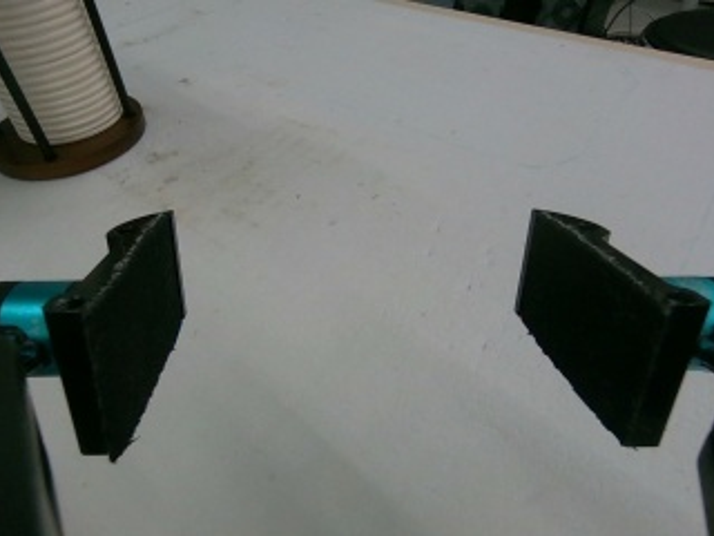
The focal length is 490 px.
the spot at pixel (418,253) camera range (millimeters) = 248
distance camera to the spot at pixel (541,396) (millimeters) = 193
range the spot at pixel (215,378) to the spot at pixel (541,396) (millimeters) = 128
